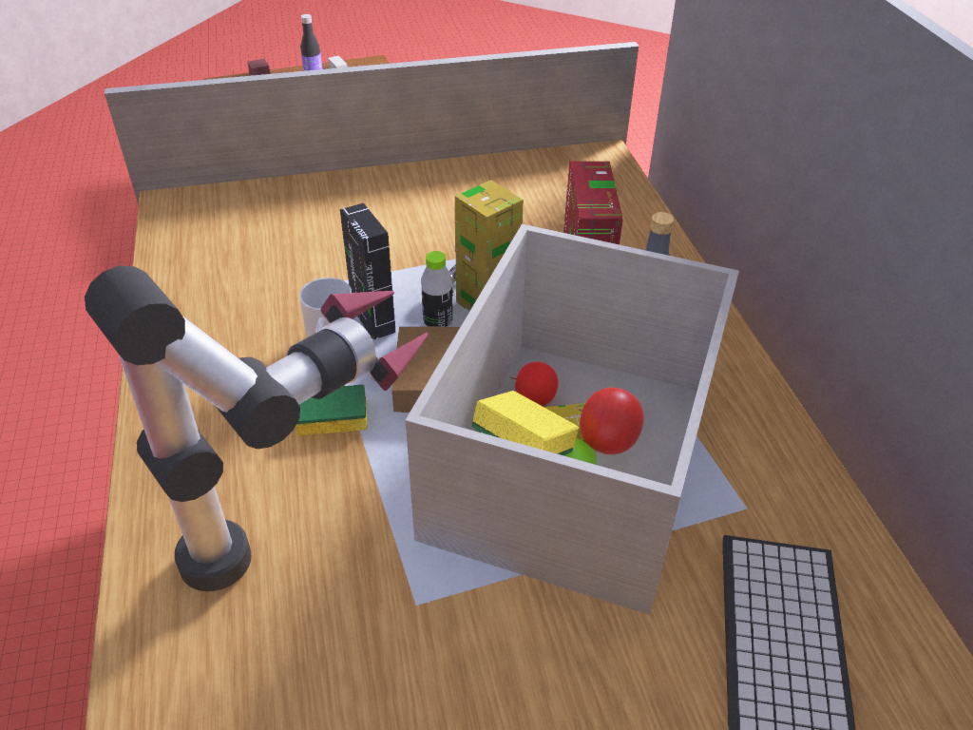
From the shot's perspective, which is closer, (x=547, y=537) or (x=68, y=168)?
(x=547, y=537)

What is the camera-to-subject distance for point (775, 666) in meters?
0.97

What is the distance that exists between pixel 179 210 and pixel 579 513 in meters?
1.06

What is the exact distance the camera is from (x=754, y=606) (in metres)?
1.02

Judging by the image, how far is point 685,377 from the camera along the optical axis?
129.4 cm

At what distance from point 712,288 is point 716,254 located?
0.53 m

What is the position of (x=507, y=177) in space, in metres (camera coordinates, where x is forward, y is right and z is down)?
(1.737, 0.042, -0.369)

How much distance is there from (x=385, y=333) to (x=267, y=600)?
48.3 centimetres

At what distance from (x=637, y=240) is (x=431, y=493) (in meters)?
0.75

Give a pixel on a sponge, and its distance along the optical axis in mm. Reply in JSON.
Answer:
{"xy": [334, 413], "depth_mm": 1224}

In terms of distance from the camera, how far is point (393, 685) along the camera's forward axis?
96.8cm

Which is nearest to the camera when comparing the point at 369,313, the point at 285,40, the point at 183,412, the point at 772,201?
the point at 183,412

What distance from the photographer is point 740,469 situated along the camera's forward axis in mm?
1198

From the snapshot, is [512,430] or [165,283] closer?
[512,430]

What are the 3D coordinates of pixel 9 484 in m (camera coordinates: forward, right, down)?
(2.274, -1.226, 0.307)

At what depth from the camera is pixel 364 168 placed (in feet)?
5.76

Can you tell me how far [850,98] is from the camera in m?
1.20

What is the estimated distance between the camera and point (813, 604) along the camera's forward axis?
1.03 meters
